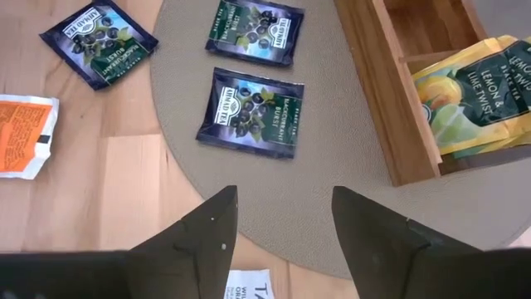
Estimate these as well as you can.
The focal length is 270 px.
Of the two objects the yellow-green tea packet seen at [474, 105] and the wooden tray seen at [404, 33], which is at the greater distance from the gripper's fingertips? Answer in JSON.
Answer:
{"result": "wooden tray"}
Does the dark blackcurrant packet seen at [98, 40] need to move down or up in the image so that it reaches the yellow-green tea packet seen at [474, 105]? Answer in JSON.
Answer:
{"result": "down"}
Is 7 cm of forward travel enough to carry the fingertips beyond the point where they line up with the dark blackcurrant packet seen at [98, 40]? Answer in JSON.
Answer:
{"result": false}
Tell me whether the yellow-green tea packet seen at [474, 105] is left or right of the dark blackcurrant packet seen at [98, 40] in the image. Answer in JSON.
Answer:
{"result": "right"}
